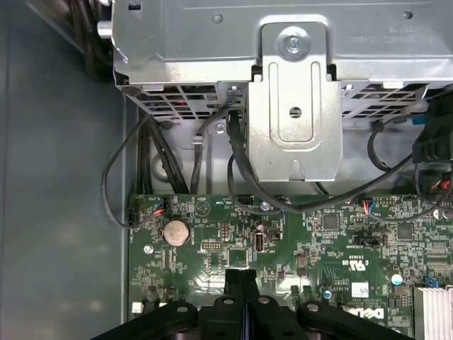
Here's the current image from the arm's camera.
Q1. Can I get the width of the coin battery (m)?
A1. It measures about 0.021 m.

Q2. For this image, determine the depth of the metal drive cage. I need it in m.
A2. I'd say 0.146 m.

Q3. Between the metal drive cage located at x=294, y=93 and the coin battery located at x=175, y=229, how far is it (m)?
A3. approx 0.136 m

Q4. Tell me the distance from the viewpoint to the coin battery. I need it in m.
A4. The camera is 0.221 m from the coin battery.

